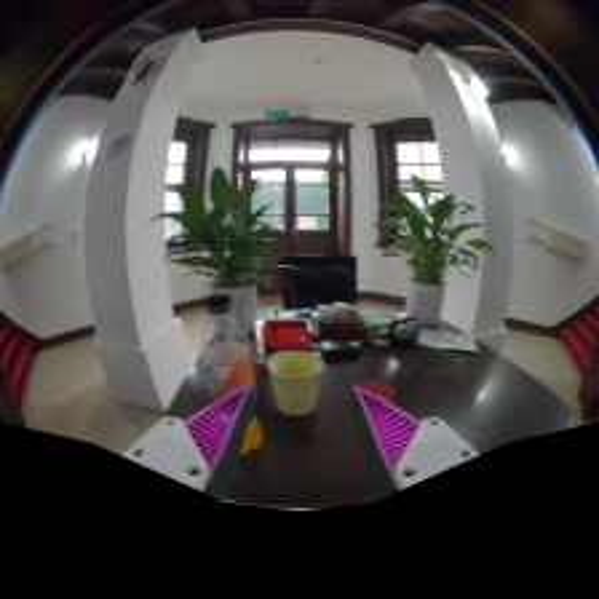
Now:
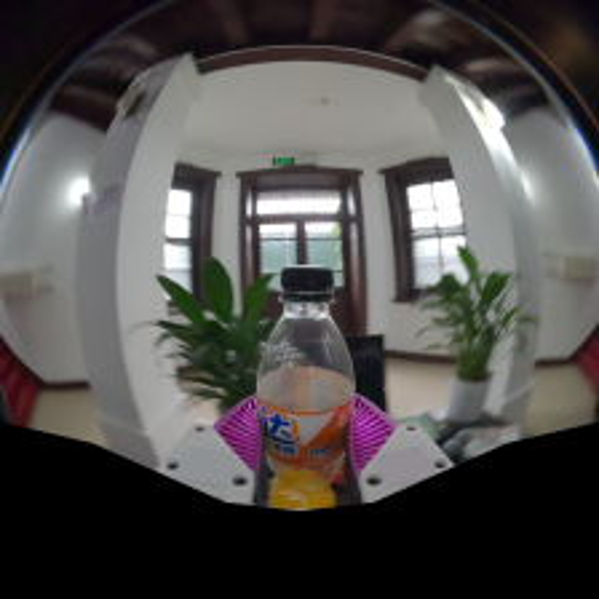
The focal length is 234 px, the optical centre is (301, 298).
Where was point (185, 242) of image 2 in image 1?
[180, 187]
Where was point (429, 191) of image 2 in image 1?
[417, 148]
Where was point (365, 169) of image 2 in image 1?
[355, 123]
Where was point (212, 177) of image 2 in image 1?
[207, 128]
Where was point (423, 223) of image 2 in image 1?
[410, 176]
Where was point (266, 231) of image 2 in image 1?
[257, 177]
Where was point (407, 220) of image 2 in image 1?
[394, 172]
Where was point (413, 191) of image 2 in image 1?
[402, 146]
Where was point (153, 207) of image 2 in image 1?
[157, 153]
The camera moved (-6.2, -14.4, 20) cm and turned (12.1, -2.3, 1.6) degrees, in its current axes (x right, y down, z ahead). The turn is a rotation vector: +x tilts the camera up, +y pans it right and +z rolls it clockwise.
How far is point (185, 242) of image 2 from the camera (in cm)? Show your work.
Match in image 1: (180, 187)
Lens distortion: too large to triangulate
Depth by eye ≈ 321.9 cm
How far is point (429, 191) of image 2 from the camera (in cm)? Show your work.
Match in image 1: (417, 148)
Lens distortion: too large to triangulate
Depth by eye ≈ 276.7 cm
